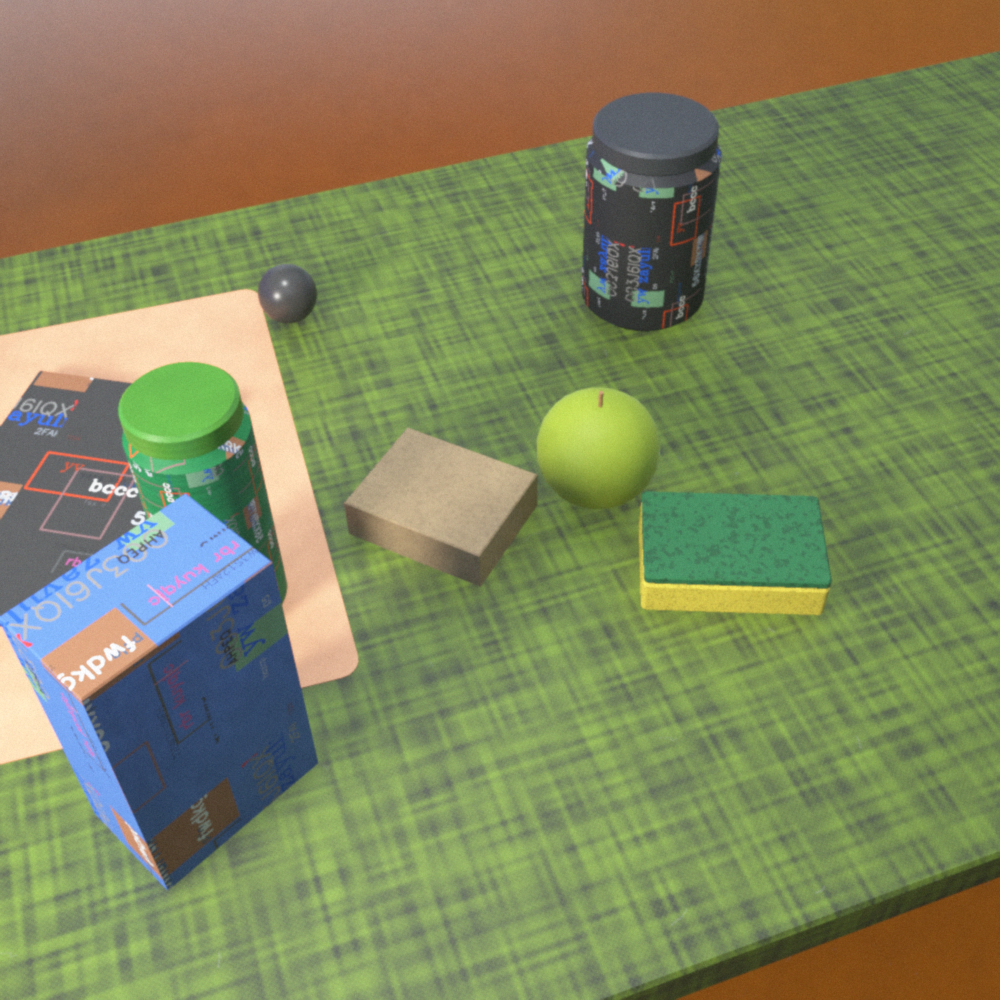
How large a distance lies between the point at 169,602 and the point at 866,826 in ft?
1.105

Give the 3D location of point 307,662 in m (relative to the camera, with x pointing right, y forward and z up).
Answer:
(-0.101, 0.659, -0.085)

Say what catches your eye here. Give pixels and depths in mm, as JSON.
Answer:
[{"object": "ball", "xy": [287, 293], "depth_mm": 825}, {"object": "box", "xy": [169, 685], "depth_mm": 495}]

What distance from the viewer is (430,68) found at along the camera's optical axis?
2701mm

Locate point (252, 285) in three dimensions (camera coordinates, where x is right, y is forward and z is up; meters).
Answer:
(-0.175, 0.886, 0.152)

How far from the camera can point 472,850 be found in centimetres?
58.4

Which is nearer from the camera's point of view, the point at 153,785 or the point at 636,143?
the point at 153,785

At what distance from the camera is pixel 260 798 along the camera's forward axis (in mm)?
591

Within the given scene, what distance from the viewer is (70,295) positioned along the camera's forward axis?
0.882 metres

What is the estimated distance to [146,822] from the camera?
53.1 centimetres

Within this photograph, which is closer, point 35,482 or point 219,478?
point 219,478

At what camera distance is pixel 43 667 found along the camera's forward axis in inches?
18.79

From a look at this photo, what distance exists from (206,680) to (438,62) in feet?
7.983

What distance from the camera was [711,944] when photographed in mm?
551

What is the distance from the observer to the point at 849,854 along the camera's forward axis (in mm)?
579

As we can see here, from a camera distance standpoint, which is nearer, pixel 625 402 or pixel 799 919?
pixel 799 919

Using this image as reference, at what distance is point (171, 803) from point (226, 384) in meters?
0.192

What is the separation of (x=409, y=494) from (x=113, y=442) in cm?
19.6
